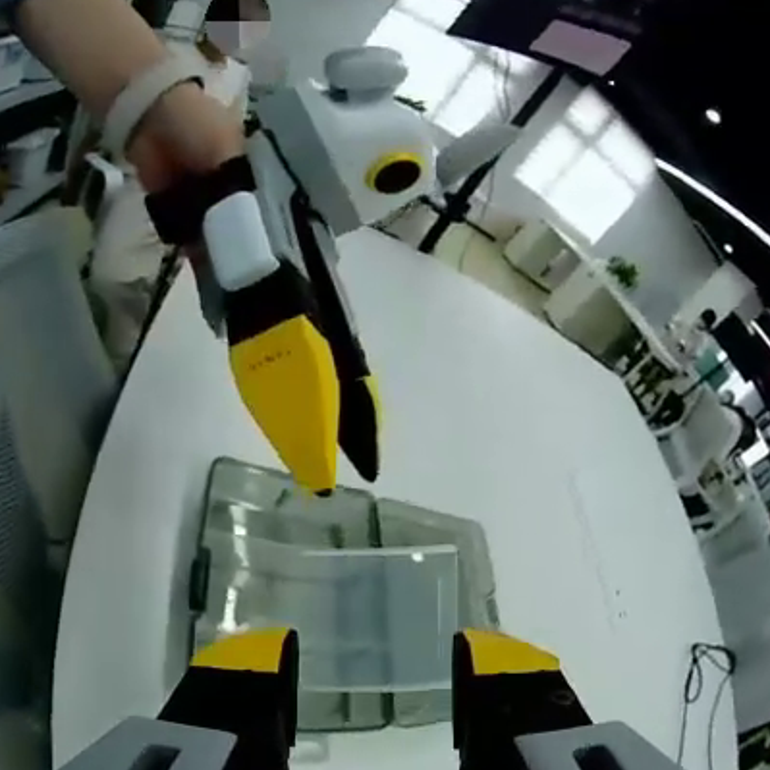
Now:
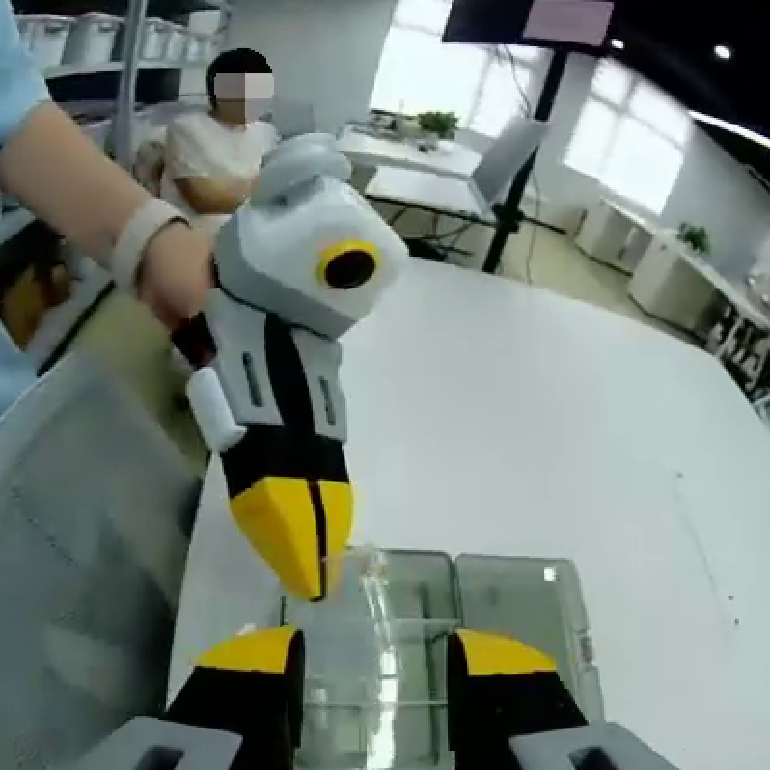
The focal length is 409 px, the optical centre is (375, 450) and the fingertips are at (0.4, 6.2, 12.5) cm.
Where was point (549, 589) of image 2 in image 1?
[459, 547]
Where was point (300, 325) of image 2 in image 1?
[316, 212]
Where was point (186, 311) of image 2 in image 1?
[208, 159]
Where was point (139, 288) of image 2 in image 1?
[133, 140]
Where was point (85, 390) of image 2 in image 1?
[41, 252]
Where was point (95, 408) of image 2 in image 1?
[40, 278]
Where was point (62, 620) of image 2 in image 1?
out of view
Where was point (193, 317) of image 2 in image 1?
[223, 163]
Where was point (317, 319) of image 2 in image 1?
[335, 211]
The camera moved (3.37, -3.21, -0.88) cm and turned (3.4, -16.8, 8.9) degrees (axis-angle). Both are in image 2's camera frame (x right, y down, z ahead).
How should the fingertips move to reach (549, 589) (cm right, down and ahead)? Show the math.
Same point in image 1: (459, 547)
Lens distortion: too large to triangulate
Depth ~ 29.7 cm
Right of the camera ~ 14.1 cm
Down from the camera ~ 11.3 cm
From the fingertips = (right, down, depth) - fingertips = (14.1, 11.3, 29.7) - (0.4, 6.2, 12.5) = (13.7, 5.1, 17.2) cm
If I closed now, would that point be between the fingertips? no
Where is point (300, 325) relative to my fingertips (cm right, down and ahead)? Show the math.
Same point in image 1: (316, 212)
Lens distortion: too large to triangulate
Depth ~ 19.0 cm
Right of the camera ~ -3.7 cm
Down from the camera ~ -6.1 cm
From the fingertips = (right, down, depth) - fingertips = (-3.7, -6.1, 19.0) - (0.4, 6.2, 12.5) = (-4.1, -12.3, 6.5) cm
If I closed now, would that point be between the fingertips? no
